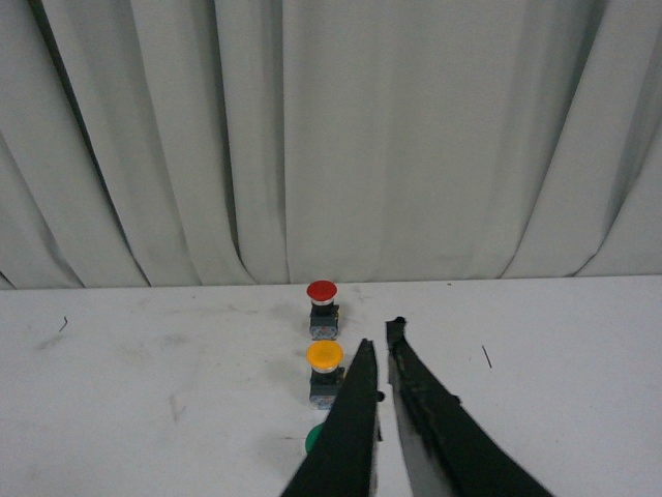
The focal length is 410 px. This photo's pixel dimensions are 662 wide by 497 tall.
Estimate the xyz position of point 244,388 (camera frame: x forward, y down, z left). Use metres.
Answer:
(0.483, 0.159, 0.102)

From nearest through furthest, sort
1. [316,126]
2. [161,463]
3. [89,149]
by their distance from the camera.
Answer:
[161,463]
[316,126]
[89,149]

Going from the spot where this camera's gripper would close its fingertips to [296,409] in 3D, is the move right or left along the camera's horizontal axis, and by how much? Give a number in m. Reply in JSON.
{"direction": "left", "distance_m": 0.047}

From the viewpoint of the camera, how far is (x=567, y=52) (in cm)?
45.1

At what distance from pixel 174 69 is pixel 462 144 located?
34.7 cm

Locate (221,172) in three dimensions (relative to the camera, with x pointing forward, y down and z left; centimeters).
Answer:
(53.0, -10.5, 14.2)

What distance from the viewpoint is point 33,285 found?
0.667 meters

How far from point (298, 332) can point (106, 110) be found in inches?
14.28

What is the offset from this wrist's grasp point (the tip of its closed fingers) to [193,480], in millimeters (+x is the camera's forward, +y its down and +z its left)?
(289, 194, 139)

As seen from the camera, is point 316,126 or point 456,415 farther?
point 316,126

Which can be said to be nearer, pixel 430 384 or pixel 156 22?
pixel 430 384

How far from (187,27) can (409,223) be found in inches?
14.11

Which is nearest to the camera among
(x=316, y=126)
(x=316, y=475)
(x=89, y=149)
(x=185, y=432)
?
(x=316, y=475)

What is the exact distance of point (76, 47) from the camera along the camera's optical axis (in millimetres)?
437

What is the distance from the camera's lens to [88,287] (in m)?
0.668

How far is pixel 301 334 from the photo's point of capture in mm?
560

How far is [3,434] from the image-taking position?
441mm

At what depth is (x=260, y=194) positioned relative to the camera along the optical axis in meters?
0.547

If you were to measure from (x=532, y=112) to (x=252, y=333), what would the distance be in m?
0.451

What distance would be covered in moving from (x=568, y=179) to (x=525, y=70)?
153 millimetres

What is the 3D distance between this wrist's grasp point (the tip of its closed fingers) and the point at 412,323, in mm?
486

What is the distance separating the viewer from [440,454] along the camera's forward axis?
0.066m

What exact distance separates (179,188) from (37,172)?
184 mm

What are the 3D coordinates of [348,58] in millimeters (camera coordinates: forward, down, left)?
(455, -217, -18)

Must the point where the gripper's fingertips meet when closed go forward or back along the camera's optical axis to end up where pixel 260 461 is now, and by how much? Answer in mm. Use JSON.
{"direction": "forward", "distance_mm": 304}

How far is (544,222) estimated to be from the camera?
0.566 meters

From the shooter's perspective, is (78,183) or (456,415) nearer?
(456,415)
